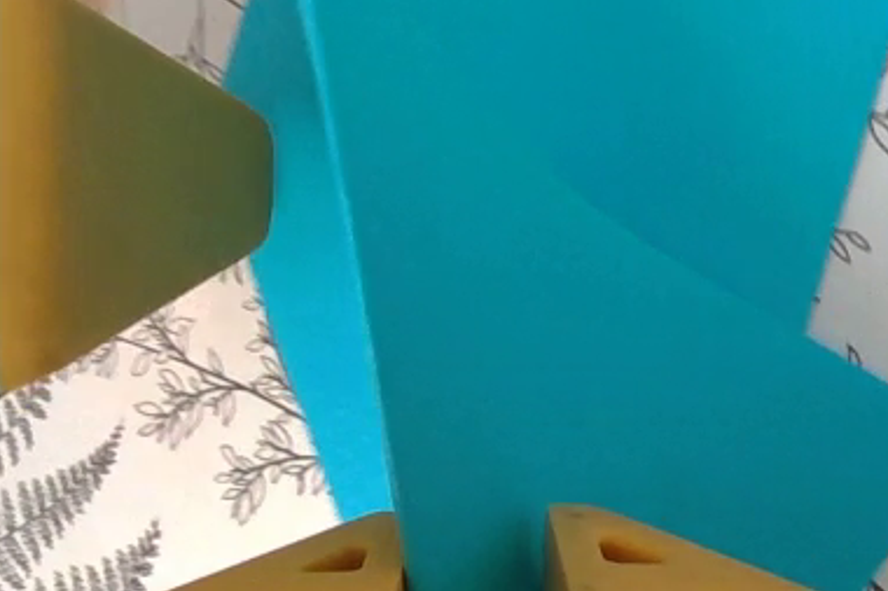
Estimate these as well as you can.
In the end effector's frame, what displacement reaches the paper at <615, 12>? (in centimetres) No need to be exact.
2 cm right; 5 cm up; 4 cm forward
